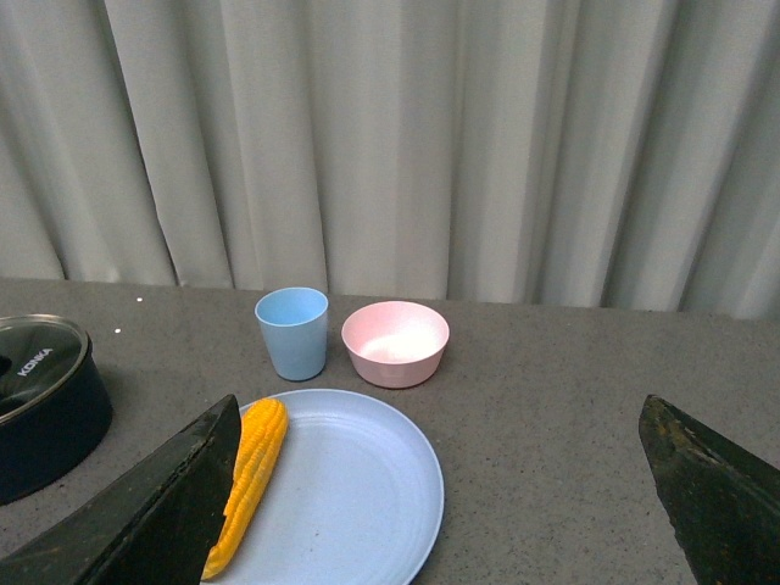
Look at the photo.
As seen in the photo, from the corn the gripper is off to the right.
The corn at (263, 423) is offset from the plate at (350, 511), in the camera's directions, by 78 millimetres to the left, 63 millimetres up and 31 millimetres forward.
